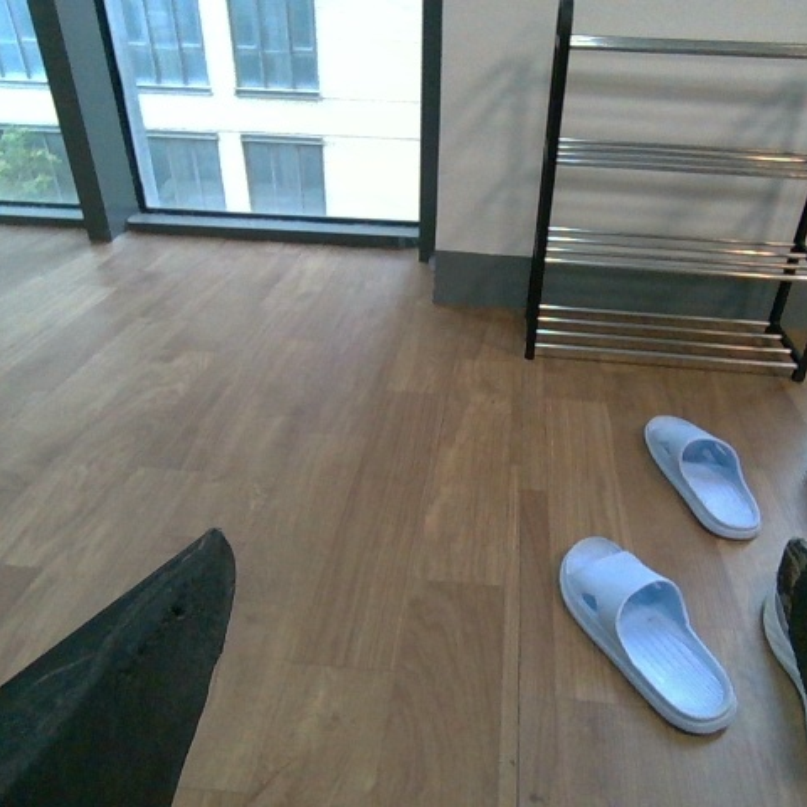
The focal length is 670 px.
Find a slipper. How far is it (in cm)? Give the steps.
Location: (632, 612)
Endpoints: (575, 546), (729, 722)
Size in the image = √((729 − 575)² + (722 − 546)²) = 234 px
Real size ≈ 23.0 cm
Distance = focal length × real size ÷ size in the image = 670 × 23.0 ÷ 234 = 65.9 cm
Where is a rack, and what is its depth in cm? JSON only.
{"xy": [740, 343], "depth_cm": 126.6}
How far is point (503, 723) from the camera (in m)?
0.629
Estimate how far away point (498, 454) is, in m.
0.973
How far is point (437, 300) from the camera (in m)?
1.397
